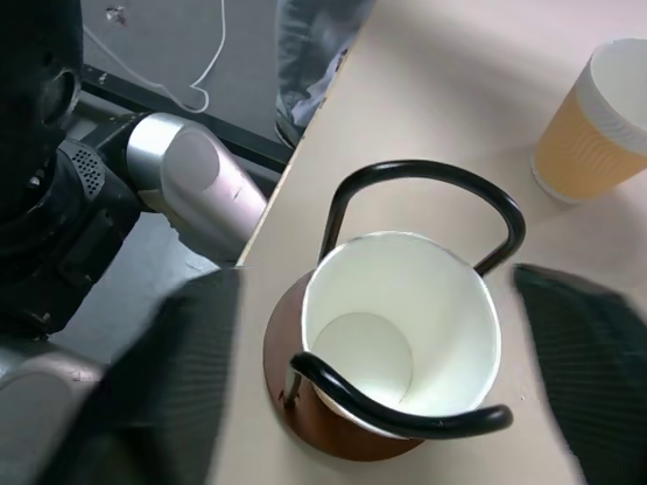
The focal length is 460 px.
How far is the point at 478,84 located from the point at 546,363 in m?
0.309

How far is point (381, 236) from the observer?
7.11 inches

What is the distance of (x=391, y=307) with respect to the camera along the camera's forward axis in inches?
9.52

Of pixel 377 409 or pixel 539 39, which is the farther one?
pixel 539 39

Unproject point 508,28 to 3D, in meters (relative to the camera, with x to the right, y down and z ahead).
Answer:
(0.157, -0.181, 0.385)

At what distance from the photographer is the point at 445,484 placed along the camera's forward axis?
22.8 centimetres

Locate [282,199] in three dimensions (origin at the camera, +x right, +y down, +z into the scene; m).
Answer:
(-0.025, -0.026, 0.289)

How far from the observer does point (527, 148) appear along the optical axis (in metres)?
0.332

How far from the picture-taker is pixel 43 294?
339mm

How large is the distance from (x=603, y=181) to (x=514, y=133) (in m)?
0.074

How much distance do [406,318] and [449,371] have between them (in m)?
0.042

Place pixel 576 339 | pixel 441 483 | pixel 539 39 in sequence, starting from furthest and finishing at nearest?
pixel 539 39 > pixel 441 483 > pixel 576 339

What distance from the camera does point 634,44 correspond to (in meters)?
0.266

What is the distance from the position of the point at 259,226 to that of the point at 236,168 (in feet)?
0.735

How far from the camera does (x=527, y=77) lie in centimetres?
36.2

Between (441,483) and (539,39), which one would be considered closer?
(441,483)

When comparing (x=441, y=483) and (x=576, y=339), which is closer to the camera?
(x=576, y=339)

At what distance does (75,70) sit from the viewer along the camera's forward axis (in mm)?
228

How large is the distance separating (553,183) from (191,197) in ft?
1.016

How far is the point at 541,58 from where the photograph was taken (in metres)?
0.374

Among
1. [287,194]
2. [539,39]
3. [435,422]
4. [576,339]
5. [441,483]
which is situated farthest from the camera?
[539,39]

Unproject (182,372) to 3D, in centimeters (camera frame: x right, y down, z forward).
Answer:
(-2.1, 1.9, 6.8)

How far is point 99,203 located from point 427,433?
317 mm
